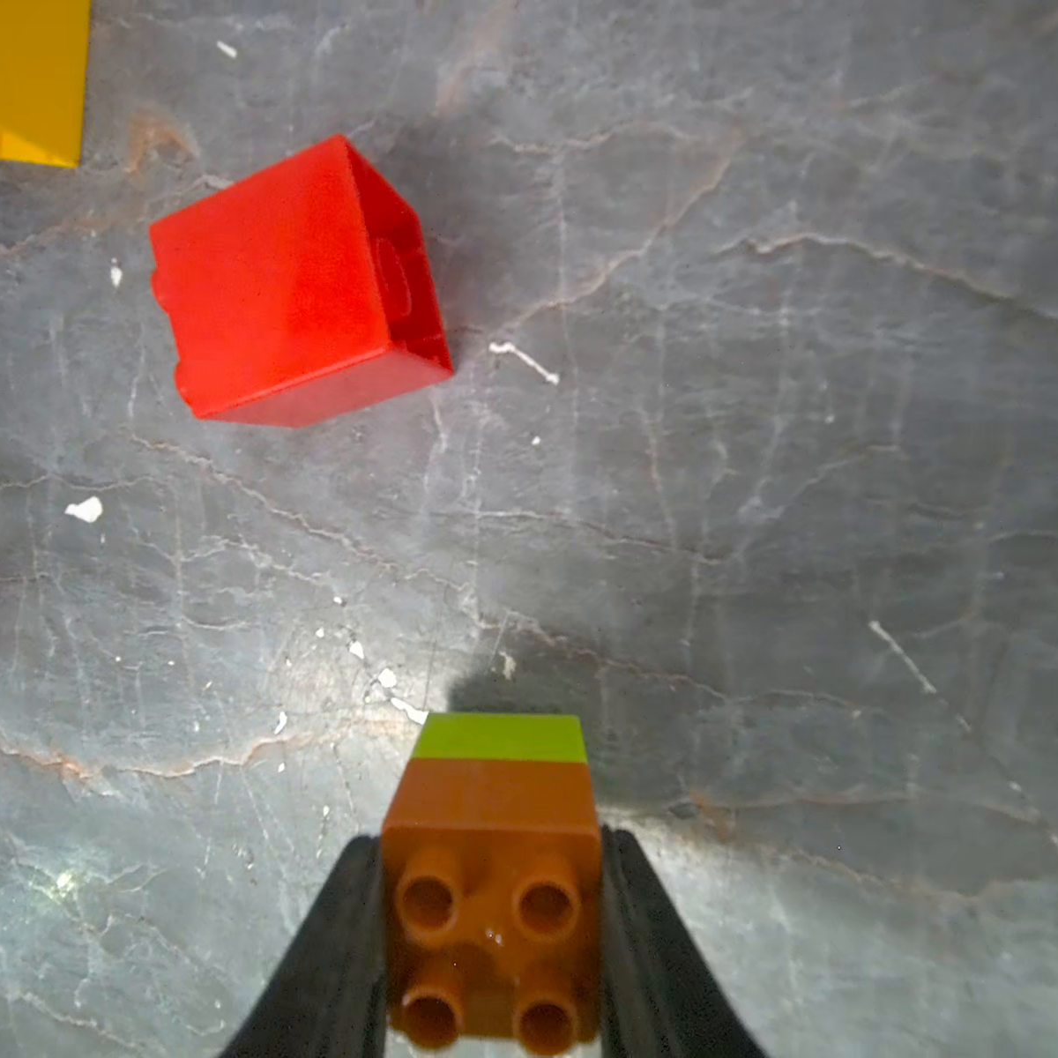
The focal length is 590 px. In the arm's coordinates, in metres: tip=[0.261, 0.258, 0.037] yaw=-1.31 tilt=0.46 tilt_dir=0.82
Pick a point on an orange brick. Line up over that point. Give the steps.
Orange brick: pixel (493, 915)
Going straight down, the gripper lands at: (492, 864)
Gap right in the image ≈ 0.003 m
Gap up in the image ≈ 0.001 m
Image right, in the arm's axes = (cos(yaw), sin(yaw)) = (cos(-1.31), sin(-1.31)) = (0.258, -0.966)
Image up, in the arm's axes = (-sin(yaw), cos(yaw)) = (0.966, 0.258)
Move = gap right × image right + gap up × image up = 0.003 × (0.258, -0.966) + 0.001 × (0.966, 0.258) = (0.002, -0.003) m
New position = tip + move = (0.261, 0.258) + (0.002, -0.003) = (0.263, 0.255) m
Length of the move = √(0.002² + (-0.003)²) = 0.004 m
Lined up to begin with (within 0.02 m)? 0.004 < 0.02, so yes
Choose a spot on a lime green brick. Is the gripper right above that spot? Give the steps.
Lime green brick: pixel (502, 741)
Going straight down, the gripper lands at: (492, 864)
Gap right in the image ≈ -0.002 m
Gap up in the image ≈ 0.013 m
Image right, in the arm's axes = (cos(yaw), sin(yaw)) = (cos(-1.31), sin(-1.31)) = (0.258, -0.966)
Image up, in the arm's axes = (-sin(yaw), cos(yaw)) = (0.966, 0.258)
Move = gap right × image right + gap up × image up = -0.002 × (0.258, -0.966) + 0.013 × (0.966, 0.258) = (0.012, 0.005) m
New position = tip + move = (0.261, 0.258) + (0.012, 0.005) = (0.273, 0.263) m
Length of the move = √(0.012² + 0.005²) = 0.013 m
Lined up (within 0.02 m)? 0.013 < 0.02, so yes
